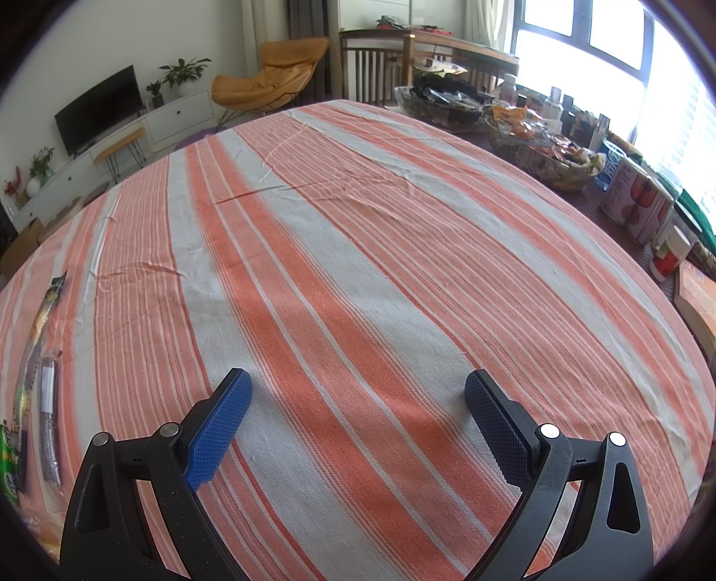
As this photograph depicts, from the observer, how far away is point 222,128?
1.568 meters

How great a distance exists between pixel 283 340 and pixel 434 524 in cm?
10.8

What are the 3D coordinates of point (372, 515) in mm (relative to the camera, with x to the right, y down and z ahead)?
(7, 85, 81)

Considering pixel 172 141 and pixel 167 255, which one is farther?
pixel 172 141

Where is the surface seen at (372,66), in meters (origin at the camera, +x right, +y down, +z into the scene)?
(0.127, -1.546, 1.387)

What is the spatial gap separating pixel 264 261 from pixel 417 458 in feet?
0.442

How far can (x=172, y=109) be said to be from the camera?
156.2 cm

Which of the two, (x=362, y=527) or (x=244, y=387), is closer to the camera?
(x=362, y=527)

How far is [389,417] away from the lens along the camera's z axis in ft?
0.348

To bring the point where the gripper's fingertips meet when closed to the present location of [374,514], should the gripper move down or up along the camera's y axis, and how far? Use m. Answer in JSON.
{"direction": "down", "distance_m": 0.048}

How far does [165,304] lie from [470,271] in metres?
0.188

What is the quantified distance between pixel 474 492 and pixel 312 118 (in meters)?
0.430

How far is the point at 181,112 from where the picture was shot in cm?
163.2

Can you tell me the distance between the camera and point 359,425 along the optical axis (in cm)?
10.4

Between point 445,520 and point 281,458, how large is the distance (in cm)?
7.2

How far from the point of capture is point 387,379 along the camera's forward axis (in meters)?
0.116

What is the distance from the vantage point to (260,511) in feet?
0.264

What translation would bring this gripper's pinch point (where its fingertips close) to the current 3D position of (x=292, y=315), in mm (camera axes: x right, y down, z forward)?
(-32, -26, 8)

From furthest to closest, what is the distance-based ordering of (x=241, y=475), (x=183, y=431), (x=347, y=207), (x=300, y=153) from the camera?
1. (x=300, y=153)
2. (x=347, y=207)
3. (x=241, y=475)
4. (x=183, y=431)

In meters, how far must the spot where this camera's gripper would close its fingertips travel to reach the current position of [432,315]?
0.047

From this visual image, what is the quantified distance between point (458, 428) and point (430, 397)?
1.9 centimetres

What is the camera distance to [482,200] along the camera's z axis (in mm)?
199

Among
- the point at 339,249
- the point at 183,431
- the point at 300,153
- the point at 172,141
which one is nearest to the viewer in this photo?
the point at 183,431

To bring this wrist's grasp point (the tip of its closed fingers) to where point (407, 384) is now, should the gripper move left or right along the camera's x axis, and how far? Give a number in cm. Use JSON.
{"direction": "right", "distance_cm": 2.2}

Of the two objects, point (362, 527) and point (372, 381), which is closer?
point (362, 527)

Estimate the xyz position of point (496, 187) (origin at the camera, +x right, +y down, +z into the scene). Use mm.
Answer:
(130, -98, 214)

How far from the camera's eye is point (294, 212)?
0.190 metres
